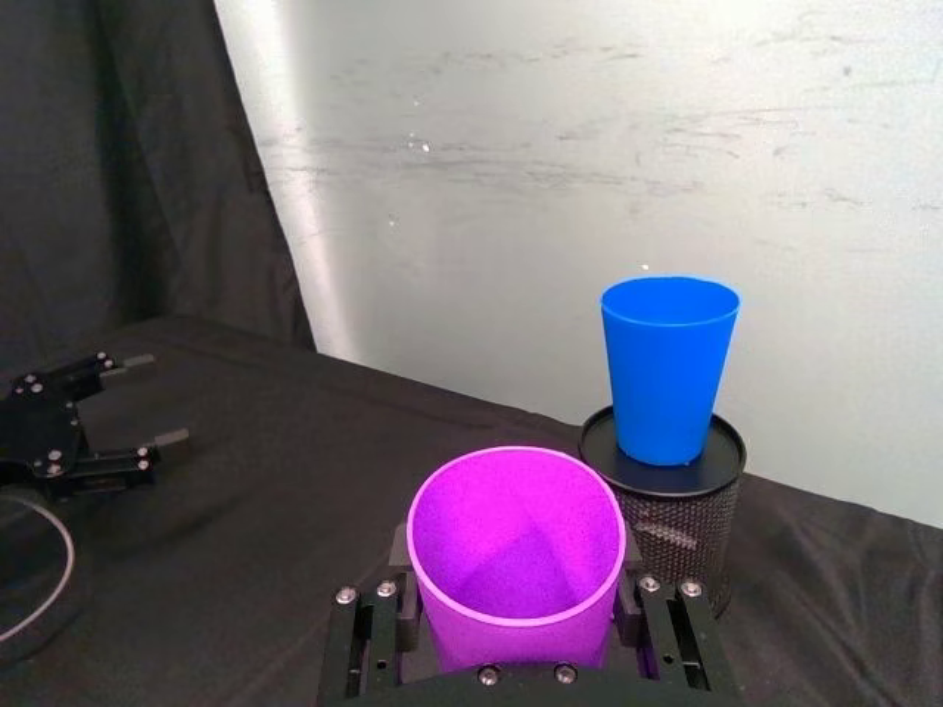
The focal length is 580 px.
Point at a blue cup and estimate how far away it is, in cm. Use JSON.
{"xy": [666, 339], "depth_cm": 25.1}
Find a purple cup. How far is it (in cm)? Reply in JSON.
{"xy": [516, 529], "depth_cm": 16.3}
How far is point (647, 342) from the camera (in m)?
0.255
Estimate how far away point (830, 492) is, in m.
0.706
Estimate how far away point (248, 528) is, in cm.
41.6
